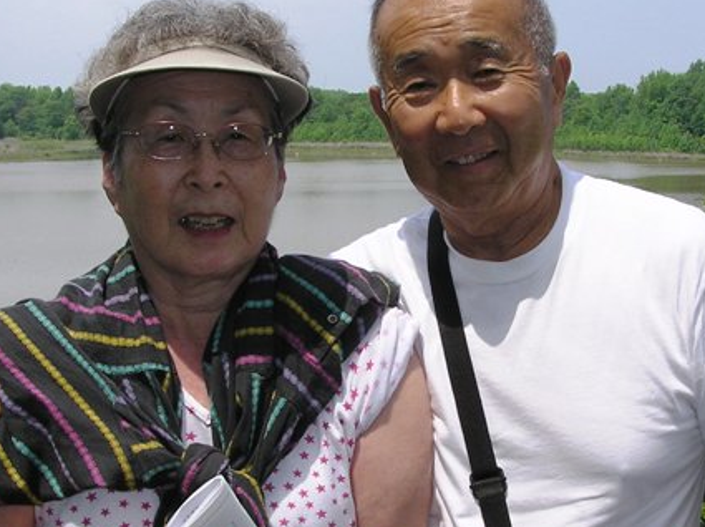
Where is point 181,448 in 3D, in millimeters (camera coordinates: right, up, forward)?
(-290, -315, 1945)

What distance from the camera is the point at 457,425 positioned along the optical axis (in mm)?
2147

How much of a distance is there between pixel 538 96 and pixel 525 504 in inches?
31.3

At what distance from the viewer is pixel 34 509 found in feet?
6.56

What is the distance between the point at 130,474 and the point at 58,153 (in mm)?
40206

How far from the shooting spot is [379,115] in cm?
242

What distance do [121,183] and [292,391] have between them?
1.68 ft

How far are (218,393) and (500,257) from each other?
0.62 metres

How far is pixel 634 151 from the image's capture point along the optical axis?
36.7 metres

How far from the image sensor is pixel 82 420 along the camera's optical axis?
1952 mm

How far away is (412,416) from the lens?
2.08 m

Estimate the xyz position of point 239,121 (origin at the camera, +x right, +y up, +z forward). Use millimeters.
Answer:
(-207, 261, 2140)

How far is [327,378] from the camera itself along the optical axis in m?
2.05

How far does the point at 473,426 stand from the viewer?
6.95ft

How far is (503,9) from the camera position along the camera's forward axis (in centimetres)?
222

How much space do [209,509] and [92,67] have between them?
918mm

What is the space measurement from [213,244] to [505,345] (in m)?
0.58

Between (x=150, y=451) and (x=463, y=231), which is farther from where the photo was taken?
(x=463, y=231)

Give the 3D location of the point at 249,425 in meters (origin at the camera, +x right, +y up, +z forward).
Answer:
(-0.18, -0.28, 1.99)
